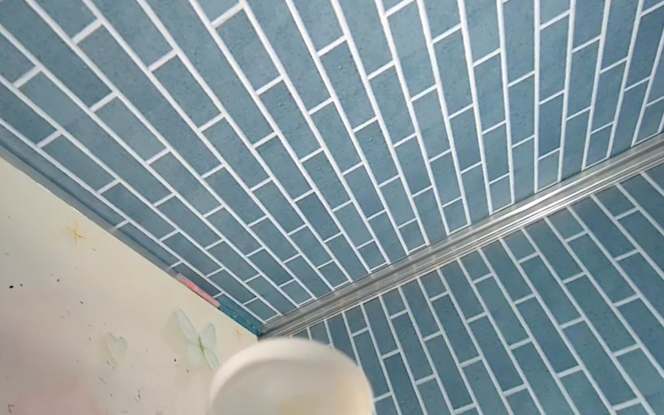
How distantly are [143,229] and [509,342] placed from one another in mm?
615

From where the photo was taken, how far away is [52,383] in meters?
0.366

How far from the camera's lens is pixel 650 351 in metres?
0.686

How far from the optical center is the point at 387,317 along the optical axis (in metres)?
0.849

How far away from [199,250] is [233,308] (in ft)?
0.622

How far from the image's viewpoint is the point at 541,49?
60.8 centimetres

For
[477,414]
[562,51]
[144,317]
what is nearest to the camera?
[144,317]

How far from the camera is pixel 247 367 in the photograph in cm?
6.3

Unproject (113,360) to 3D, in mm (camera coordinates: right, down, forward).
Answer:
(-246, 161, 451)

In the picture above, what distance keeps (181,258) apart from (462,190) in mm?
482

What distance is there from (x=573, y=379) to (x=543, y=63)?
435 millimetres

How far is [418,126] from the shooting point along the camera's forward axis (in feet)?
2.094

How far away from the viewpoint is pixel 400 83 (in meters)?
0.576

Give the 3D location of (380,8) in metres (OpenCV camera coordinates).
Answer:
(0.048, -0.198, 0.497)

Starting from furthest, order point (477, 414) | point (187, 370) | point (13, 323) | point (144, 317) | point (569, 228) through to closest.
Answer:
1. point (569, 228)
2. point (477, 414)
3. point (187, 370)
4. point (144, 317)
5. point (13, 323)

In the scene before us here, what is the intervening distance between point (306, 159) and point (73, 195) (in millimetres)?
316

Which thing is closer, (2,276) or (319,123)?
(2,276)

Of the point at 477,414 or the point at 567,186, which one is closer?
the point at 477,414

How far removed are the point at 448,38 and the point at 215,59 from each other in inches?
10.89

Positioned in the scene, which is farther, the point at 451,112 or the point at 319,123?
the point at 451,112

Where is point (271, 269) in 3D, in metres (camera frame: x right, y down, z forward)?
(-0.114, 0.108, 0.776)

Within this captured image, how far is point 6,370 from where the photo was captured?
33.0cm

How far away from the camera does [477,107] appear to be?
64.5 cm
